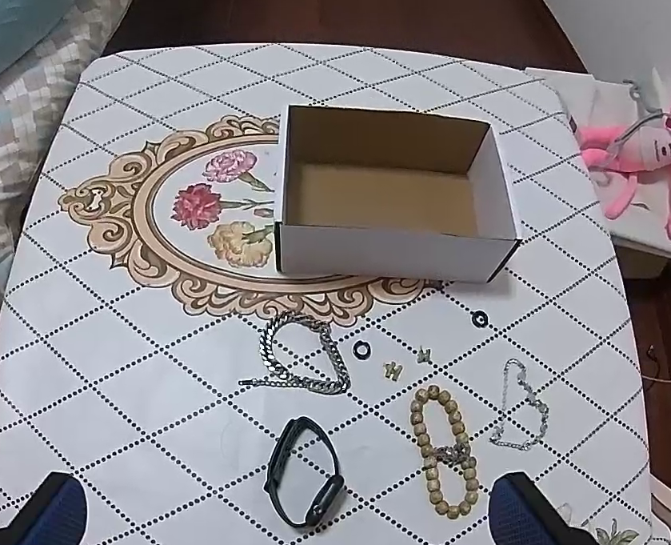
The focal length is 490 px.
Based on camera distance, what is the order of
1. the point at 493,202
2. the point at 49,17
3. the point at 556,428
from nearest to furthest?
1. the point at 556,428
2. the point at 493,202
3. the point at 49,17

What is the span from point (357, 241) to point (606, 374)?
9.52 inches

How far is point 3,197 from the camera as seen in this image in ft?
1.343

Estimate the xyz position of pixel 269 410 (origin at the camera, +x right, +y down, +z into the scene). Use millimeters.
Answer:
(-45, 95, 330)

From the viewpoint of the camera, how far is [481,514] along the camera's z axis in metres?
0.308

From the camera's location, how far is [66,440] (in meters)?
0.302

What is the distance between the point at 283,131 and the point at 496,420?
0.876ft

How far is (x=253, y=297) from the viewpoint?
0.368 meters

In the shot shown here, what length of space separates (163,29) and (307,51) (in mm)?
911

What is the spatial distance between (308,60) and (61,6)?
327 millimetres

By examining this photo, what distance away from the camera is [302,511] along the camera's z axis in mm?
300

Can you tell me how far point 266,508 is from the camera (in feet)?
0.977

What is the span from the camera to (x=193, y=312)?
1.175ft

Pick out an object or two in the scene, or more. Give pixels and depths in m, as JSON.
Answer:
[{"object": "box", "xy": [393, 254], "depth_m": 0.352}, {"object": "table", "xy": [121, 430], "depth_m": 0.311}]

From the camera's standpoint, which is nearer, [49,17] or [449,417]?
[449,417]

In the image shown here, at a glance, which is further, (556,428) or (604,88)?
(604,88)

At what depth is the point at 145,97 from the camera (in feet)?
1.517

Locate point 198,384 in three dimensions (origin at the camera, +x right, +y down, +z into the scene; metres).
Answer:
(-0.097, 0.079, 0.333)
